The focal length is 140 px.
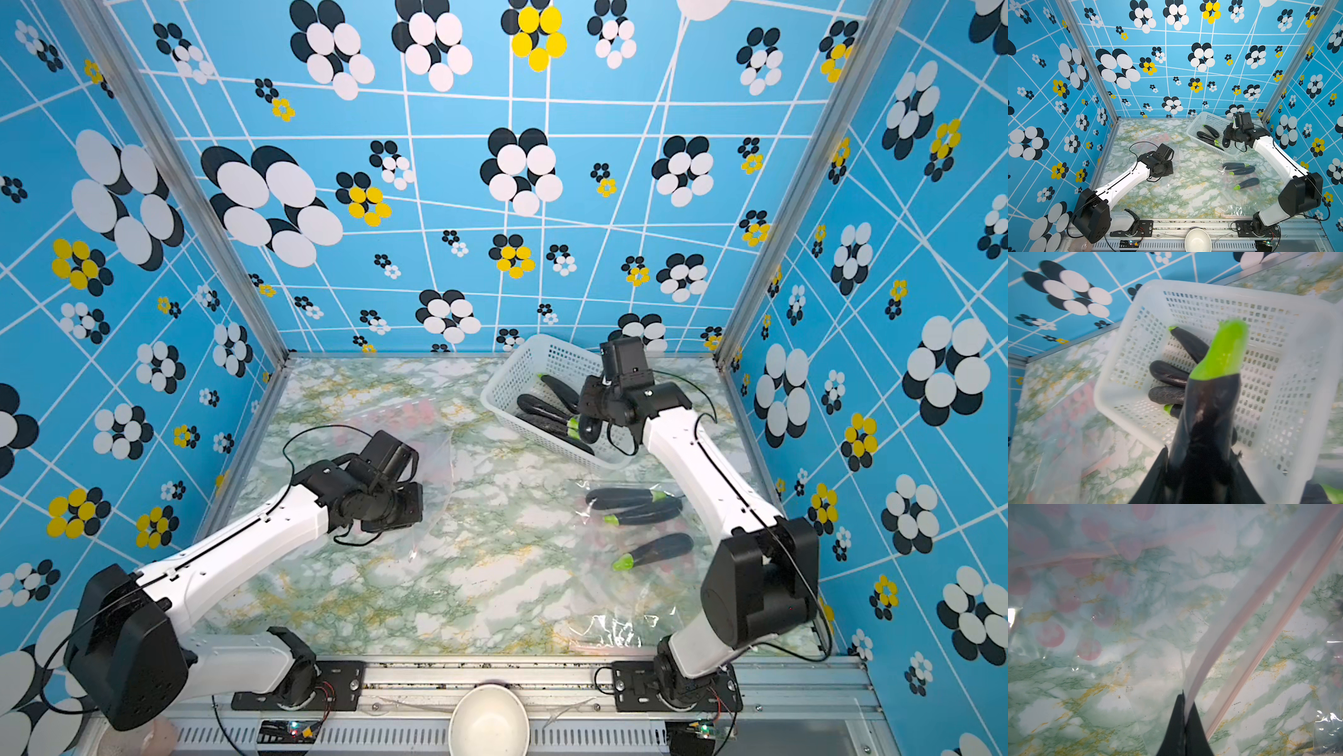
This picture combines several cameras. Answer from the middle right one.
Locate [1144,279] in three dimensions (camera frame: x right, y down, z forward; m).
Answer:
(-0.078, -0.237, 0.368)

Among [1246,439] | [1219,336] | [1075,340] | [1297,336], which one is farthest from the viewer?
[1075,340]

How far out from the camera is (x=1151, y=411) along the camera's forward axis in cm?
30.4

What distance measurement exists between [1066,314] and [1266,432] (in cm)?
60.0

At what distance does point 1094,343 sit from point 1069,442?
0.914ft

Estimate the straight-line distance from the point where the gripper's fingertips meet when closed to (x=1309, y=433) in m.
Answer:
0.149

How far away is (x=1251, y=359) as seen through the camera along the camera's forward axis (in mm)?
276

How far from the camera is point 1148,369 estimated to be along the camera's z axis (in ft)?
1.212

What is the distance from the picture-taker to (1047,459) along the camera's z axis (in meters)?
0.449

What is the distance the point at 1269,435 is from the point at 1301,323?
0.554 feet

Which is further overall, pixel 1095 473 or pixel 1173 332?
pixel 1095 473

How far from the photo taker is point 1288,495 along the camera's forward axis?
142 mm

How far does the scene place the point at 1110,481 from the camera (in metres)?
0.353

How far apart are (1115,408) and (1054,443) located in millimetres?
321

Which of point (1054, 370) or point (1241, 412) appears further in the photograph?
point (1054, 370)

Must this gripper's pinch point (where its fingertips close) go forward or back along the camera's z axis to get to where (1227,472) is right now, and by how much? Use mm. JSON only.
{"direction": "back", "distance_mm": 24}

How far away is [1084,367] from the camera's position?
477mm

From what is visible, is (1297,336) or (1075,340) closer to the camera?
(1297,336)

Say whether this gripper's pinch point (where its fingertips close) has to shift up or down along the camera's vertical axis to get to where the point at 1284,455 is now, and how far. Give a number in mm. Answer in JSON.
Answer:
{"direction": "down", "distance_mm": 42}

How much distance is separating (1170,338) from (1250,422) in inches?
10.30

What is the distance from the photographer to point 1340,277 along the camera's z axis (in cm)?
24.9

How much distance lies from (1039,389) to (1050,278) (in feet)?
1.171

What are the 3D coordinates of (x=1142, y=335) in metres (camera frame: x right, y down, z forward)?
(-0.074, -0.092, 0.333)

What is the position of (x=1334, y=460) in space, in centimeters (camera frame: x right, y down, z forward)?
(25.7, 12.5, 20.2)

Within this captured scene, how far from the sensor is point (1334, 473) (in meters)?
0.199

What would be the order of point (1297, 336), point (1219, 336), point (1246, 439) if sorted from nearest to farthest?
point (1219, 336)
point (1297, 336)
point (1246, 439)

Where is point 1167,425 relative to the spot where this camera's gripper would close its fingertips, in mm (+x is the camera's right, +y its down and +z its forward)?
(-25, 34, 177)
